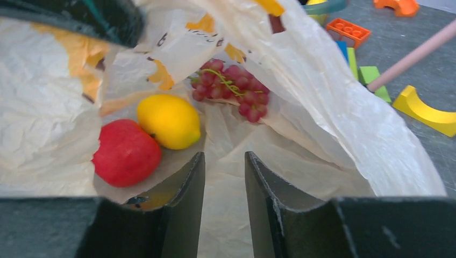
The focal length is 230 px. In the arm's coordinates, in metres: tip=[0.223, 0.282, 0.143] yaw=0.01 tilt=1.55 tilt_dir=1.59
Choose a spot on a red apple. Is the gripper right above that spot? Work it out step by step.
Red apple: at (127, 157)
Where the gripper would land: (235, 219)
Error right in the picture ≈ -0.114 m
Error up in the picture ≈ 0.054 m
Picture right, in the arm's axes = (cos(yaw), sin(yaw)) = (cos(0.01), sin(0.01)) = (1.000, 0.010)
Picture up, in the arm's axes = (-sin(yaw), cos(yaw)) = (-0.010, 1.000)
Move = error right × picture right + error up × picture up = -0.114 × (1.000, 0.010) + 0.054 × (-0.010, 1.000) = (-0.115, 0.053) m
Goal = tip + move = (0.223, 0.282) + (-0.115, 0.053) = (0.108, 0.335) m
Distance to move = √((-0.115)² + 0.053²) = 0.127 m
Lined up (within 0.02 m)? 0.127 ≥ 0.02, so no
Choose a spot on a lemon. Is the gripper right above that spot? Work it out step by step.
Lemon: at (168, 118)
Where the gripper would land: (235, 219)
Error right in the picture ≈ -0.073 m
Error up in the picture ≈ 0.099 m
Picture right, in the arm's axes = (cos(yaw), sin(yaw)) = (cos(0.01), sin(0.01)) = (1.000, 0.010)
Picture up, in the arm's axes = (-sin(yaw), cos(yaw)) = (-0.010, 1.000)
Move = error right × picture right + error up × picture up = -0.073 × (1.000, 0.010) + 0.099 × (-0.010, 1.000) = (-0.074, 0.098) m
Goal = tip + move = (0.223, 0.282) + (-0.074, 0.098) = (0.149, 0.380) m
Distance to move = √((-0.074)² + 0.098²) = 0.123 m
Lined up (within 0.02 m)? 0.123 ≥ 0.02, so no
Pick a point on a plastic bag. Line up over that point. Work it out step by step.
Plastic bag: at (317, 152)
Where the gripper would land: (235, 219)
Error right in the picture ≈ 0.102 m
Error up in the picture ≈ 0.073 m
Picture right, in the arm's axes = (cos(yaw), sin(yaw)) = (cos(0.01), sin(0.01)) = (1.000, 0.010)
Picture up, in the arm's axes = (-sin(yaw), cos(yaw)) = (-0.010, 1.000)
Move = error right × picture right + error up × picture up = 0.102 × (1.000, 0.010) + 0.073 × (-0.010, 1.000) = (0.101, 0.074) m
Goal = tip + move = (0.223, 0.282) + (0.101, 0.074) = (0.324, 0.356) m
Distance to move = √(0.101² + 0.074²) = 0.125 m
Lined up to begin with (within 0.02 m)? 0.125 ≥ 0.02, so no
